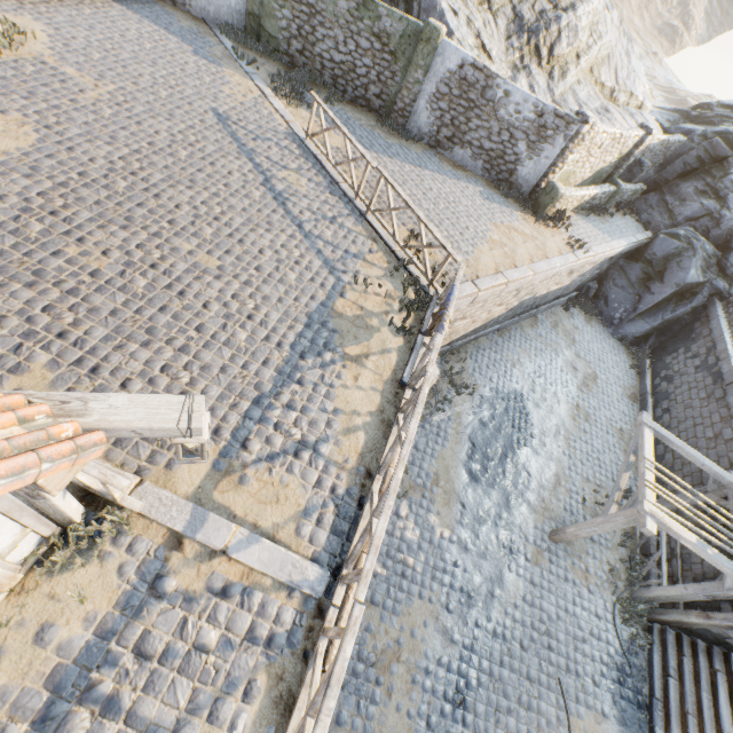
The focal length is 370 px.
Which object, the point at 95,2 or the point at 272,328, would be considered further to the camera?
the point at 95,2

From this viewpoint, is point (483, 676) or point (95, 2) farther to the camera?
point (95, 2)

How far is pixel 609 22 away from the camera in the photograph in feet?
69.4

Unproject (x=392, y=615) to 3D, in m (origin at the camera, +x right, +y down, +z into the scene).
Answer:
(0.56, 5.43, 7.99)

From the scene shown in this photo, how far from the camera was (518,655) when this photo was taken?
8.42m

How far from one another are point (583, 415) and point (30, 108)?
1830cm

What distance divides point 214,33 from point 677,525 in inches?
813

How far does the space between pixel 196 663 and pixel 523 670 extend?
7.75 m

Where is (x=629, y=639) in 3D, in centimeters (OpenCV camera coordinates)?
(687, 714, 958)

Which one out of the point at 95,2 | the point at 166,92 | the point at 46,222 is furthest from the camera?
the point at 95,2

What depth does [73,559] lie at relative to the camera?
13.6 ft

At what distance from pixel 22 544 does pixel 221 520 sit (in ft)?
6.49

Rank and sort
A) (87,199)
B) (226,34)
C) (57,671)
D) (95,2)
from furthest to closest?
1. (226,34)
2. (95,2)
3. (87,199)
4. (57,671)

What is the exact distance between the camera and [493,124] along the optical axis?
43.9 ft

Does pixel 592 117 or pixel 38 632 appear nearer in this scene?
pixel 38 632

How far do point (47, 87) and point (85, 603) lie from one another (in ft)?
36.4

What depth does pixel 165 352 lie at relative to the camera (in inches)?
236

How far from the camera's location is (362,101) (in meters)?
14.2

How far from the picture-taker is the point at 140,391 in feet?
18.1

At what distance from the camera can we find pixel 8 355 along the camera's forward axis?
5.16m

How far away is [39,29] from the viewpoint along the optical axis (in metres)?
9.77

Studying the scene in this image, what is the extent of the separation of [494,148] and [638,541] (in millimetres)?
14314

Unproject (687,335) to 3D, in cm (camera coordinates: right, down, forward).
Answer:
(1438, -141, 1641)
